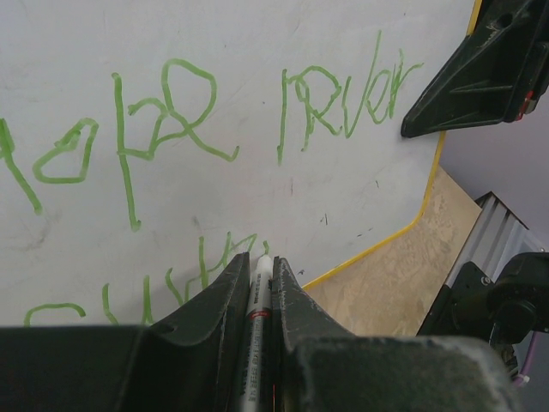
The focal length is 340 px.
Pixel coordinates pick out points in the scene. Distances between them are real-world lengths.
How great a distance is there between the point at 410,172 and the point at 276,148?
0.412 ft

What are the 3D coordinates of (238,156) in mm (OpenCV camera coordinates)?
(-18, -23, 150)

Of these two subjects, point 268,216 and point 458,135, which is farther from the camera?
point 458,135

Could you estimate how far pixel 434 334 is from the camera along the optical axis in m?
0.437

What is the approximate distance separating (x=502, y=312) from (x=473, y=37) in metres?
0.306

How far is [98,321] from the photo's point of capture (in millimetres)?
147

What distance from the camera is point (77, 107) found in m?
0.106

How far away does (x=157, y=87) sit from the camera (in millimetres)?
117

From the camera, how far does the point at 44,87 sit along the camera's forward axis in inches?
3.89

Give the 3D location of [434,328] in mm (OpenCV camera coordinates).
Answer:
(206, 160, 443)

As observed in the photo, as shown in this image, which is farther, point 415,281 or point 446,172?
point 446,172

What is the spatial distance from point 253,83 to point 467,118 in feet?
0.554

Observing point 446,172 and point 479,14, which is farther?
point 446,172

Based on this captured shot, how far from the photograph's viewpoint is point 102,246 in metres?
0.132

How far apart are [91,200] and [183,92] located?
2.04 inches

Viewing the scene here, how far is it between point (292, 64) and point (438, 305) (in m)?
0.438

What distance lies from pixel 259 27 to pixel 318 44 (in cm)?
3.2

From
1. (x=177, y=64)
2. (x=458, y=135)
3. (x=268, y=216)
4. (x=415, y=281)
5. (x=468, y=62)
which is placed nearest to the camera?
(x=177, y=64)

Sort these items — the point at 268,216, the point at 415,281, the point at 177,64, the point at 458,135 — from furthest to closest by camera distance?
1. the point at 458,135
2. the point at 415,281
3. the point at 268,216
4. the point at 177,64

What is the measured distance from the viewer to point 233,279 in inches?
4.29

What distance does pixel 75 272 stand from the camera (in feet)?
0.428

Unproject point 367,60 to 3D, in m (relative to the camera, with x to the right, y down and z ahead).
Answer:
(0.044, -0.075, 0.169)

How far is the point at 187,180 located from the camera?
141mm
